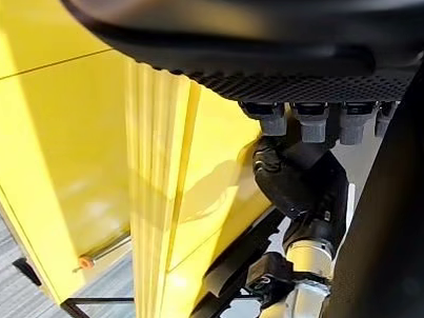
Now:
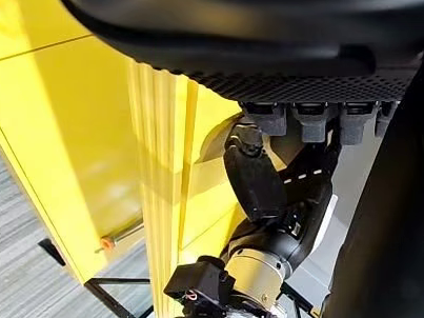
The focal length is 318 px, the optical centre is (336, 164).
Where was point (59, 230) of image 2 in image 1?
[36, 248]
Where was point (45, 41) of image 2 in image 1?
[31, 64]
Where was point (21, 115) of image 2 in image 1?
[3, 136]
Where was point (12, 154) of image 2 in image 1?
out of view
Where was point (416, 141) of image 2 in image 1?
on the gripper
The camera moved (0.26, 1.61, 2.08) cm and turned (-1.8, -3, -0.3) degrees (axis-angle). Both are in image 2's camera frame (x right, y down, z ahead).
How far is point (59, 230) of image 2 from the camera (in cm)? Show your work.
Match in image 1: (36, 248)
Lens distortion: small
With the camera's turn undone = (36, 248) rotated by (1.8, 3, 0.3) degrees = (68, 232)
Parallax in x = 68 - 59 = 9 px, too small to triangulate
Depth by eye ≈ 81.4 cm
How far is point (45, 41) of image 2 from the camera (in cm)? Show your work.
Match in image 1: (31, 64)
Lens distortion: small
With the camera's turn undone = (31, 64) rotated by (1.8, 3, 0.3) degrees = (59, 56)
Parallax in y = 56 - 41 = 15 px
Pixels from centre = 56 - 164 = -108 px
Depth = (focal length × move down - pixels from centre × move ahead) / parallax = (318 × 1.61 - (-108) × 2.08) / 15 = (511.98 - (-224.64)) / 15 = 736.62 / 15 = 49.1 cm
